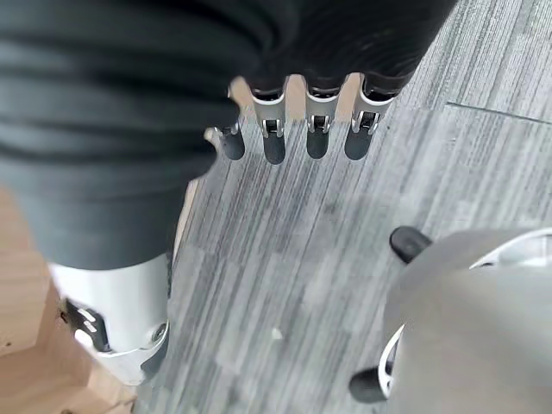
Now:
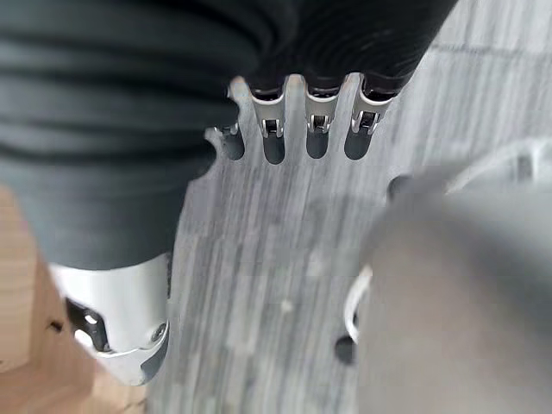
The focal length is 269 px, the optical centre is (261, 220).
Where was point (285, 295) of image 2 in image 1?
[276, 323]
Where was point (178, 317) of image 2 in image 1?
[175, 325]
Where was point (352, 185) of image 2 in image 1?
[355, 228]
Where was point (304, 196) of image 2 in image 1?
[308, 230]
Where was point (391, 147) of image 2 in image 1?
[398, 196]
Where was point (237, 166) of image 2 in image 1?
[249, 192]
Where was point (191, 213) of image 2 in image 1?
[201, 230]
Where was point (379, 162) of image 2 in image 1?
[384, 209]
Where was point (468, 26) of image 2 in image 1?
[491, 88]
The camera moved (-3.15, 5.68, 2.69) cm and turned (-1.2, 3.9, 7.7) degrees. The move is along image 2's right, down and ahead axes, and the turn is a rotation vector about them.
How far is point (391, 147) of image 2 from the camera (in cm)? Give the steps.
In image 1: (398, 196)
Lens distortion: small
Corrected for the turn = (398, 196) rotated by (1.2, -3.9, -7.7) degrees = (371, 175)
Disparity in y = 175 - 147 = 28 px
Pixels from centre = 175 - 220 = -45 px
Depth = (focal length * move down - pixels from centre * move ahead) / disparity = (269 * 5.68 - (-45) * 2.69) / 28 = (1527.92 - (-121.05)) / 28 = 1648.97 / 28 = 58.9 cm
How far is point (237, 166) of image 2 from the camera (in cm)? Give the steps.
In image 1: (249, 192)
Lens distortion: small
Corrected for the turn = (249, 192) rotated by (1.2, -3.9, -7.7) degrees = (227, 189)
Disparity in y = 189 - 166 = 23 px
Pixels from centre = 189 - 220 = -31 px
Depth = (focal length * move down - pixels from centre * move ahead) / disparity = (269 * 5.68 - (-31) * 2.69) / 23 = (1527.92 - (-83.39)) / 23 = 1611.31 / 23 = 70.1 cm
